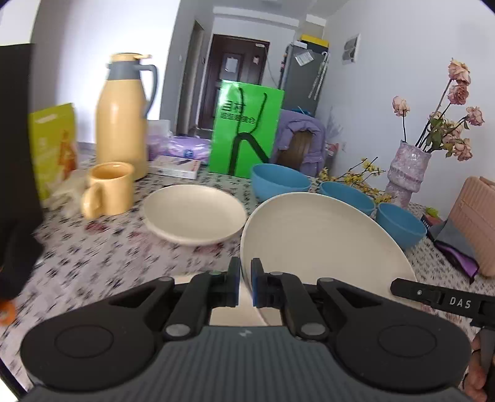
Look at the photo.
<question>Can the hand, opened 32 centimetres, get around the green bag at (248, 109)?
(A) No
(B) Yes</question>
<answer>B</answer>
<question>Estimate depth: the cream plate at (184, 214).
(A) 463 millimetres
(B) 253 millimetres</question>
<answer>A</answer>
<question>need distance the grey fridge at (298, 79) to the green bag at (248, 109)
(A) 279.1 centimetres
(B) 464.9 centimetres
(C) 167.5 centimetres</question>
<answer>A</answer>
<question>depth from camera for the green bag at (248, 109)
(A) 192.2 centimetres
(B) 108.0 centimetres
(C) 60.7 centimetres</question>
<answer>C</answer>
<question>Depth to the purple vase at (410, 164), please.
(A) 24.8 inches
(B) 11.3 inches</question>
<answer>A</answer>
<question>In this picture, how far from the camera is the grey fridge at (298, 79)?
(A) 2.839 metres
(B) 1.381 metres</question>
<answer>A</answer>
